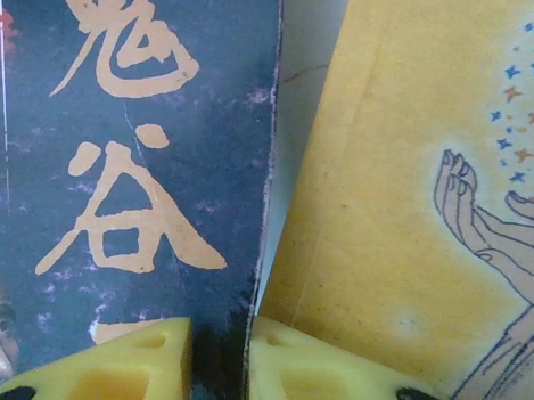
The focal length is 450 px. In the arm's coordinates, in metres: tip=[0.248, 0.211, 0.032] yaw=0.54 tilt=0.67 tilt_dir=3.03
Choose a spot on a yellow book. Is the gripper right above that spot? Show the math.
Yellow book: pixel (425, 260)
Spot straight below the gripper: (215, 340)
Gap right in the image ≈ 0.039 m
Gap up in the image ≈ 0.022 m
Image right, in the arm's axes = (cos(yaw), sin(yaw)) = (cos(0.54), sin(0.54)) = (0.858, 0.514)
Image up, in the arm's axes = (-sin(yaw), cos(yaw)) = (-0.514, 0.858)
Move = gap right × image right + gap up × image up = 0.039 × (0.858, 0.514) + 0.022 × (-0.514, 0.858) = (0.022, 0.039) m
Target = tip + move = (0.248, 0.211) + (0.022, 0.039) = (0.270, 0.250) m
Distance to move = √(0.022² + 0.039²) = 0.045 m
Lined up (within 0.02 m)? 0.045 ≥ 0.02, so no
